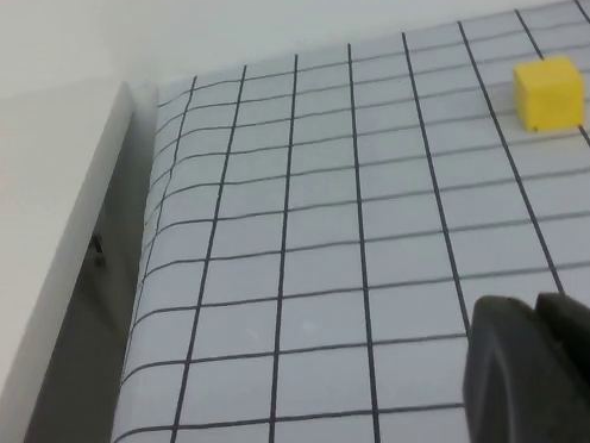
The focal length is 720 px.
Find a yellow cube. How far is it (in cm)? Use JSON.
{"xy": [548, 93], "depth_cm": 46.1}
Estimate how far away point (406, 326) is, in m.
0.37
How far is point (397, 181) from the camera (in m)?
0.47
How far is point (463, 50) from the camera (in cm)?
59.8
